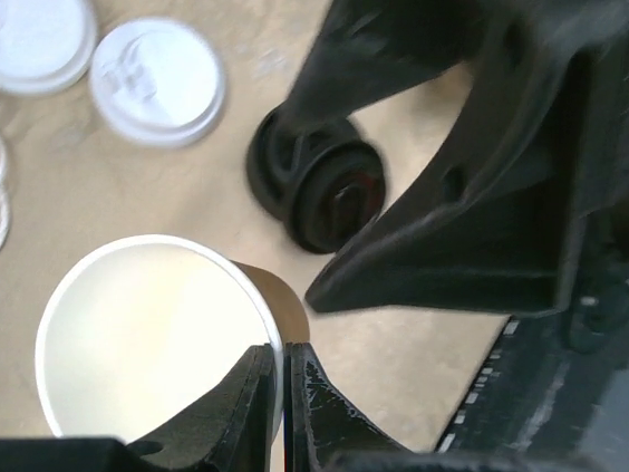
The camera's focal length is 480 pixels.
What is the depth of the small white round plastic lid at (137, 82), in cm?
31.8
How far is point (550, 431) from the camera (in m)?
0.406
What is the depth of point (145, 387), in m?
0.182
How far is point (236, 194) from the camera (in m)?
0.355
